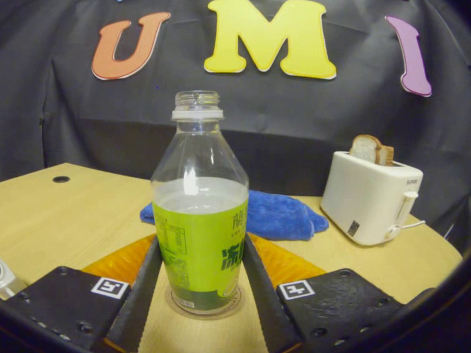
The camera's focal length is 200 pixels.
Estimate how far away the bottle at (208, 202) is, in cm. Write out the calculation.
True size ≈ 5.4 cm
Endpoints: (152, 202), (247, 202)
Size in pixels = 247 − 152 = 95 px
Distance from the camera = focal length × true size ÷ size in pixels = 200 × 5.4 ÷ 95 = 11.4 cm
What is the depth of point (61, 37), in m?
0.709
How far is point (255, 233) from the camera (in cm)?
30.1
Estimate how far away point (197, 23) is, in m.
0.521
